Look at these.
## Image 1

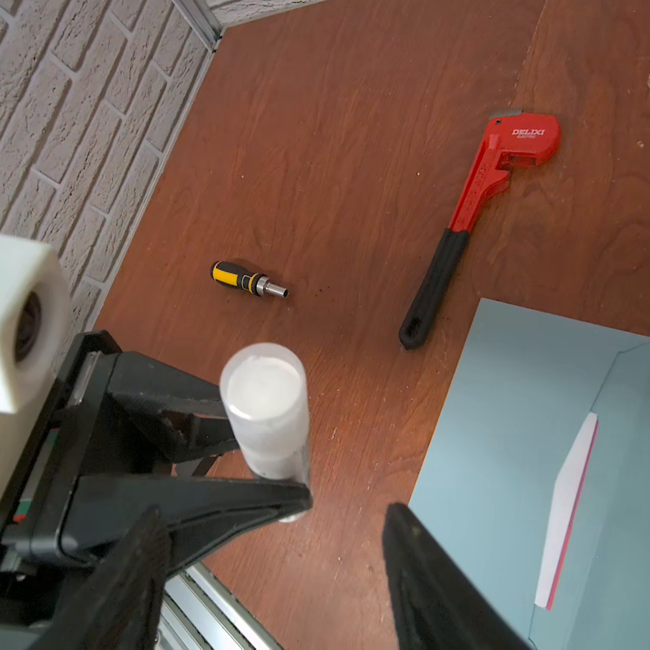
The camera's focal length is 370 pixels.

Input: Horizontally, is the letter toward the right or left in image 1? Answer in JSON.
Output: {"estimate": "right"}
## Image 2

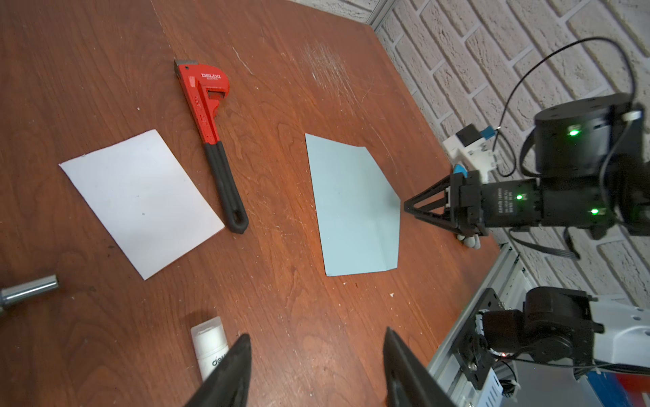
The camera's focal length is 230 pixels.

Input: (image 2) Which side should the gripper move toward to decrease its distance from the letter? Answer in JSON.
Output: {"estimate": "left"}
